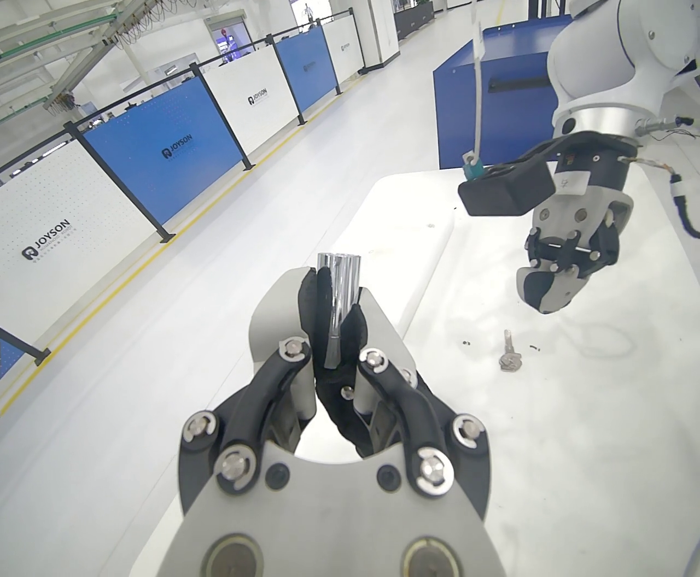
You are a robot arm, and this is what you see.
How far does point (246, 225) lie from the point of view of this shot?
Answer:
About 230 cm
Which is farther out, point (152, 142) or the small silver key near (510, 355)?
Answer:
Point (152, 142)
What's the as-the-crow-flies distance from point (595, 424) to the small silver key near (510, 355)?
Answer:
About 11 cm
